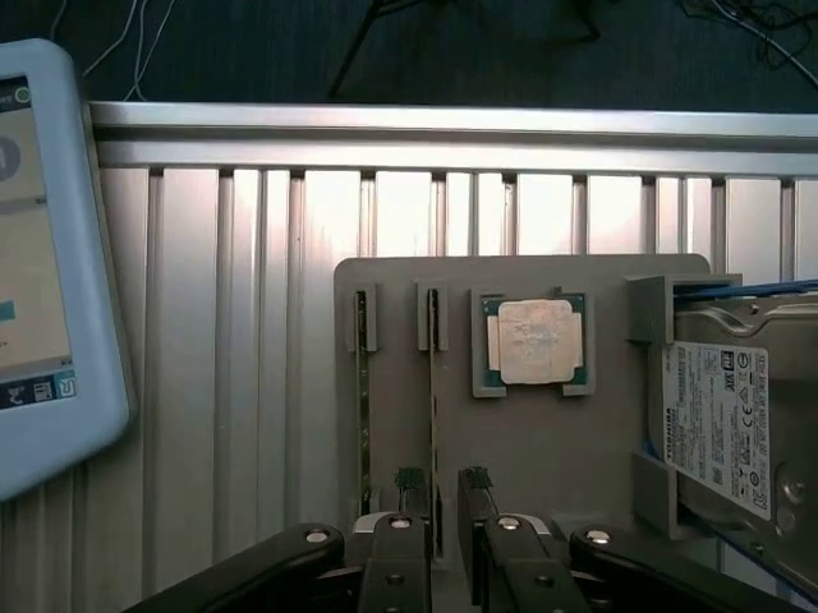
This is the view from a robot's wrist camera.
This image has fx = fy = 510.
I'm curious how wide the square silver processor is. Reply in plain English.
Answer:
About 0.043 m, judging by the image.
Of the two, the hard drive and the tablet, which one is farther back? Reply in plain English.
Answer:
The tablet, it's more distant.
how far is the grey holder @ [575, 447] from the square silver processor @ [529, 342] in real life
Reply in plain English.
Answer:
About 0.066 m apart.
